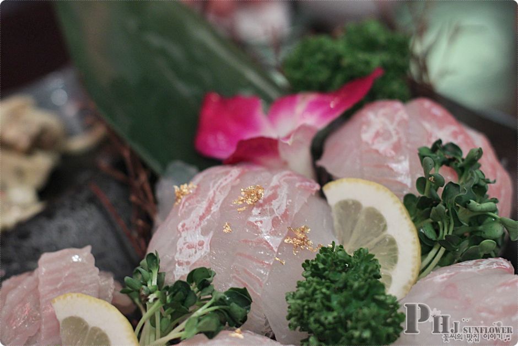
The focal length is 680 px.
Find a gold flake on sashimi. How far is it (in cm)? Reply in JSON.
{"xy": [301, 239], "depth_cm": 24.5}
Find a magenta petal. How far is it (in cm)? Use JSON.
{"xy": [318, 105], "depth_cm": 30.7}
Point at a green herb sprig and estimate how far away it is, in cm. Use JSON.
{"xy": [352, 60], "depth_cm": 33.2}
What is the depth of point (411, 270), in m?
0.240
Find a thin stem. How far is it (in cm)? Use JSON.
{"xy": [147, 315], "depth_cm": 22.4}
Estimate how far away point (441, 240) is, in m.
0.242
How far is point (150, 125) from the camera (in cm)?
33.8
